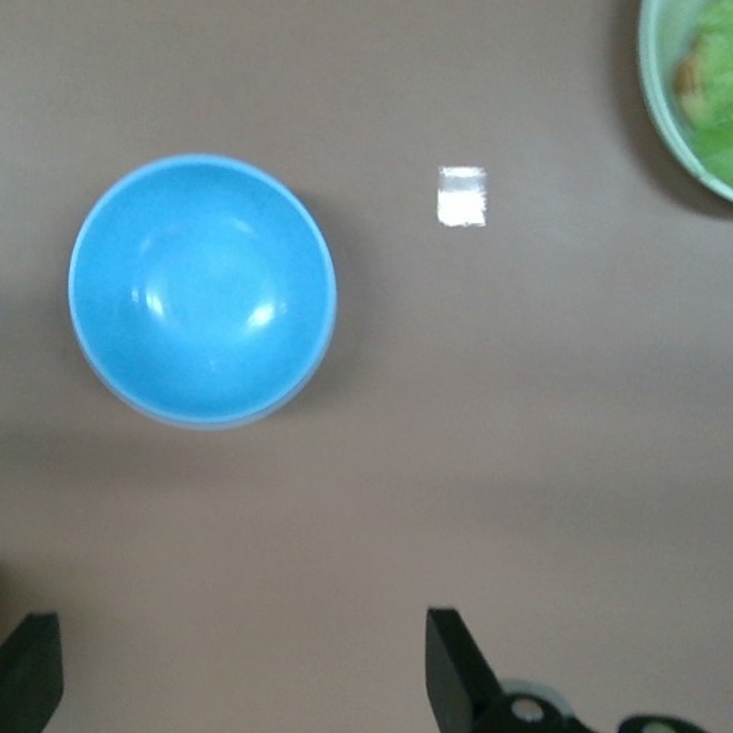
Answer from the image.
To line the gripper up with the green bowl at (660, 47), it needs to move 8.0 in to the right.
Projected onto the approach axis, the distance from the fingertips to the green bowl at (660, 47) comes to 6.7 in.
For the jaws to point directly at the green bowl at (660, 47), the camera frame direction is up.
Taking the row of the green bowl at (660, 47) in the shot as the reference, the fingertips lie below it.
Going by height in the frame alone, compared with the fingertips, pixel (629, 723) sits lower.
